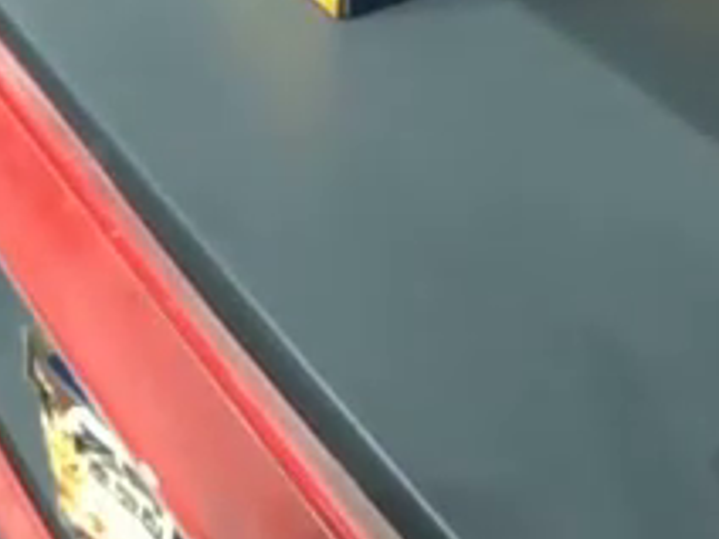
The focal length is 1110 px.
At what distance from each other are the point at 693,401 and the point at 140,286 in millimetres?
135

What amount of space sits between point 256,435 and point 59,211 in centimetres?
9.6

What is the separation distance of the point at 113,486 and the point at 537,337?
0.297m

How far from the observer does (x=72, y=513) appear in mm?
588

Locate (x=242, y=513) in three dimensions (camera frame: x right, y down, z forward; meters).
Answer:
(-0.029, 0.058, 0.274)

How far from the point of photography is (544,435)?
0.845 ft

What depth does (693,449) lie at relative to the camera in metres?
0.259

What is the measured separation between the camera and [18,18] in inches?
13.08

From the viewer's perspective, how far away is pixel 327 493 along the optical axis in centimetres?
24.8

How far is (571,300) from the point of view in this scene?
0.920 ft

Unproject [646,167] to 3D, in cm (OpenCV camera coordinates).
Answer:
(7.6, -2.8, 30.8)

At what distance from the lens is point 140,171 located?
0.975 feet

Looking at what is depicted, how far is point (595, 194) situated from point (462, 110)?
0.147ft

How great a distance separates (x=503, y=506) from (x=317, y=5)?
170mm

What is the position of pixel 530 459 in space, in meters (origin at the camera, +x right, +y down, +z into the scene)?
(0.036, 0.041, 0.254)

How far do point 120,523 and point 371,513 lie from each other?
31.3 cm

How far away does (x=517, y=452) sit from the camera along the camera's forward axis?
25.5 cm

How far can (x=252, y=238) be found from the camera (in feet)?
0.939
